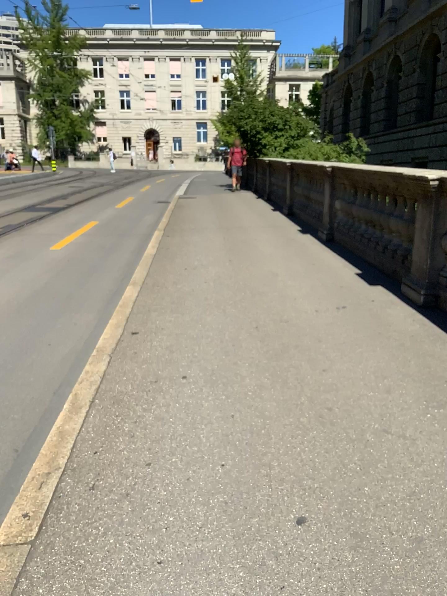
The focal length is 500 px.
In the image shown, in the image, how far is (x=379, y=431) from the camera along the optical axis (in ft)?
7.93

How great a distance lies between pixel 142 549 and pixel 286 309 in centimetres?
274

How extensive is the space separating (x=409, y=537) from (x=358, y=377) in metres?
1.29

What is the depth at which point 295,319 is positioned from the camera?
4.04m

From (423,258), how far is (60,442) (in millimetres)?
3348

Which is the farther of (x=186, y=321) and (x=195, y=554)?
(x=186, y=321)

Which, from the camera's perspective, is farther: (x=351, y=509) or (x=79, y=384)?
(x=79, y=384)

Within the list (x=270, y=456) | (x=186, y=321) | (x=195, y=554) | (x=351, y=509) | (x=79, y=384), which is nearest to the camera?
(x=195, y=554)

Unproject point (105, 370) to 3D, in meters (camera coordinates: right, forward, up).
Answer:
(-0.77, 3.20, -0.47)

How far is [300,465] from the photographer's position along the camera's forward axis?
2.19 m

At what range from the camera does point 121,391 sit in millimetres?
2912

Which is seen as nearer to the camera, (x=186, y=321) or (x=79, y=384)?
(x=79, y=384)

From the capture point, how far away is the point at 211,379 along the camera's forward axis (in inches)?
119

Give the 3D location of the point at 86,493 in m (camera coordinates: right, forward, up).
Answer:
(-0.57, 2.05, -0.81)

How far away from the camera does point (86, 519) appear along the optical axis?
1.91 m

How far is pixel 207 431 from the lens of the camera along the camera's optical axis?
97.9 inches

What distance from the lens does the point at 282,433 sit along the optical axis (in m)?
2.45

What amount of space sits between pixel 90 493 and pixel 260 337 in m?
1.88

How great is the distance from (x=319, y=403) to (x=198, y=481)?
35.4 inches

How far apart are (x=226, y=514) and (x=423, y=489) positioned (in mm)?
804

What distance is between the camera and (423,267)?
4.34 metres

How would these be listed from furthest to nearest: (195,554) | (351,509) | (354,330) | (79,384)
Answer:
1. (354,330)
2. (79,384)
3. (351,509)
4. (195,554)

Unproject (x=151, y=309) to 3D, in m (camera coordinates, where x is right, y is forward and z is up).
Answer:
(-0.63, 4.32, -0.12)
